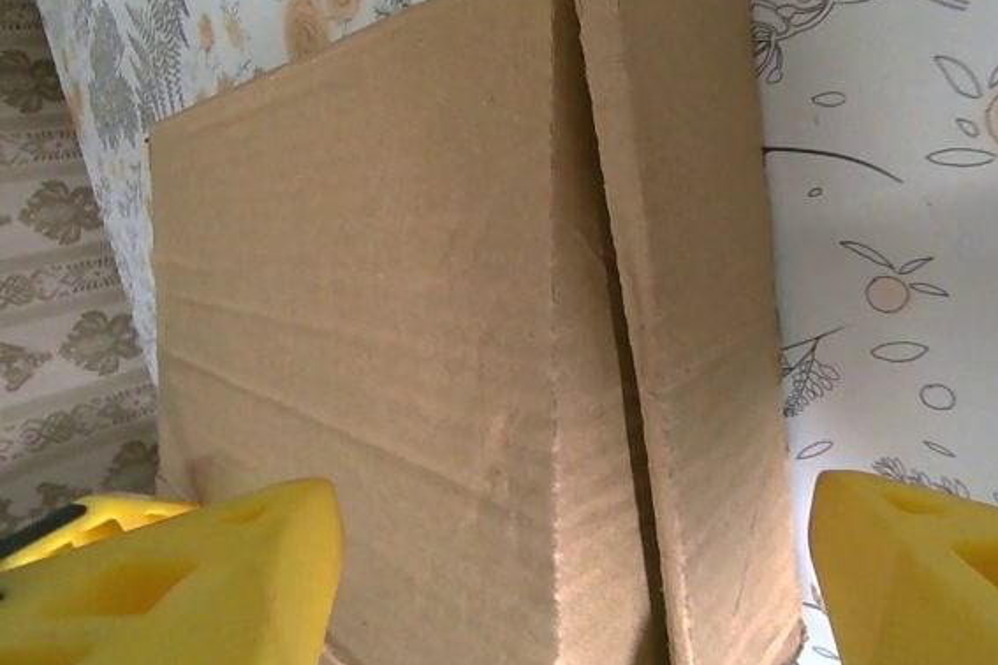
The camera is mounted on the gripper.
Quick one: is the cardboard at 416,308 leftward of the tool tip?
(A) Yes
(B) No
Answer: (A) Yes
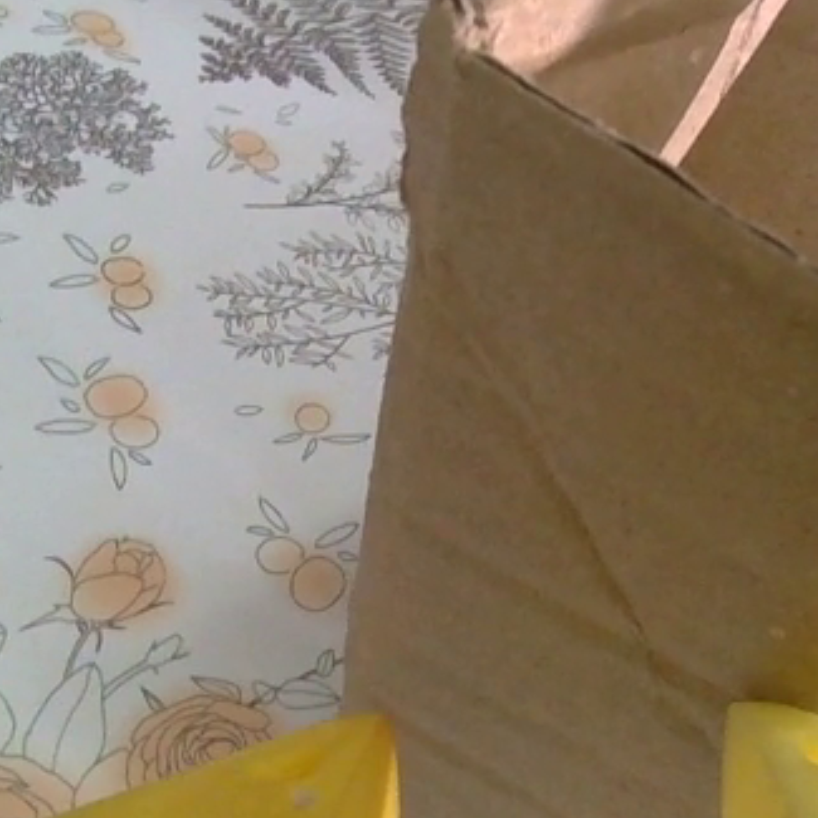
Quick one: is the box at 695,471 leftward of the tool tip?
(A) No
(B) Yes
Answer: (A) No
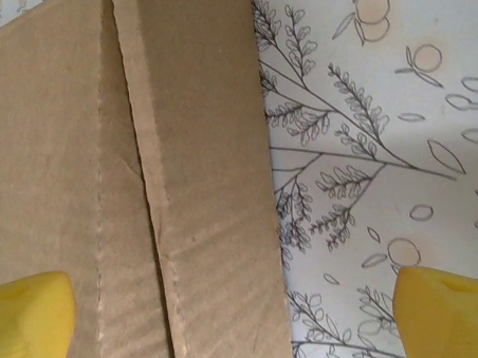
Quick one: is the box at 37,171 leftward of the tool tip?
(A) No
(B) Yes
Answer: (B) Yes
